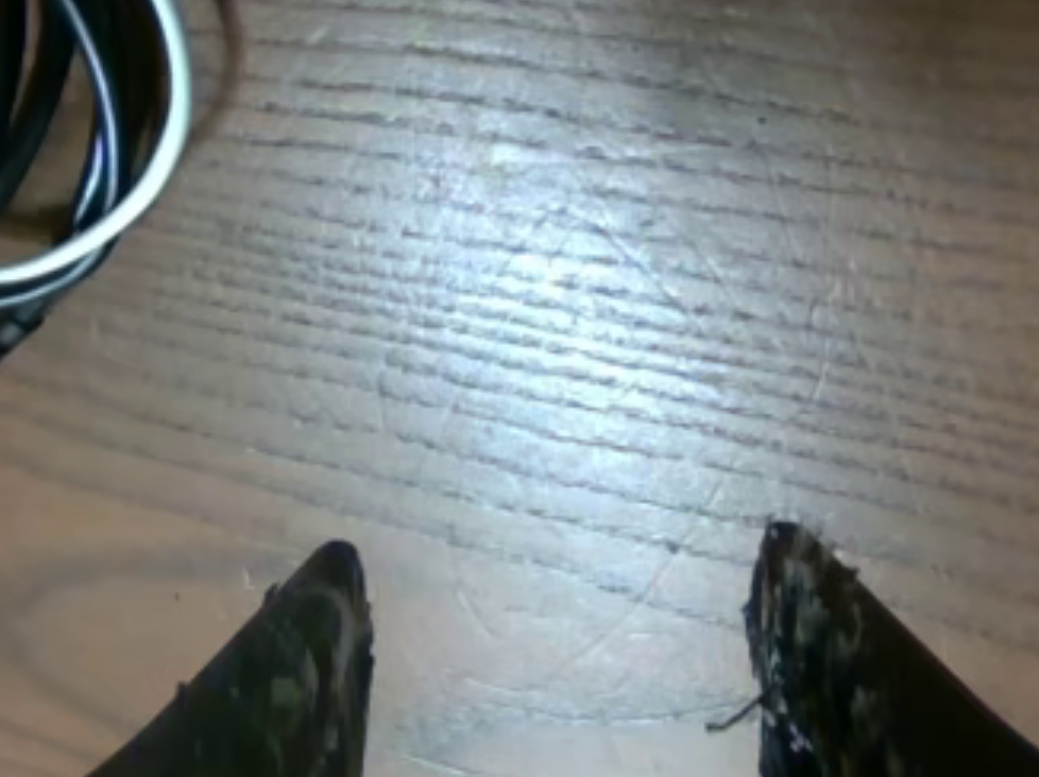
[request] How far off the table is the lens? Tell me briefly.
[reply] The camera is at 12.9 centimetres.
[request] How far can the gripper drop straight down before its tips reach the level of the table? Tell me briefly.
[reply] The tips are 6.3 centimetres up.
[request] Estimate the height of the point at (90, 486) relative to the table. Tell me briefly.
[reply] Its height is 0.0 centimetres.
